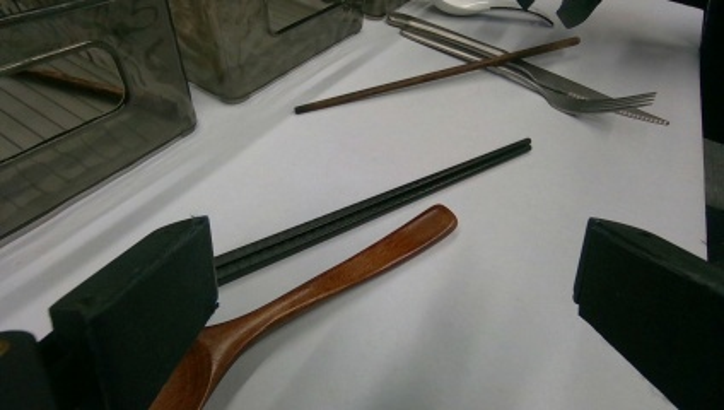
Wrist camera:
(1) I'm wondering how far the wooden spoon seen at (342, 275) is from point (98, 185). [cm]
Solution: 12.6 centimetres
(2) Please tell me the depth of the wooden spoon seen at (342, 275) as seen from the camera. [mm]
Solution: 154 millimetres
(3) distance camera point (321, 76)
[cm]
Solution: 25.9 centimetres
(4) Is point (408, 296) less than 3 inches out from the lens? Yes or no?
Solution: No
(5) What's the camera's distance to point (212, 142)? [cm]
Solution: 20.5 centimetres
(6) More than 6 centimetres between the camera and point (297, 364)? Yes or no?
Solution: Yes
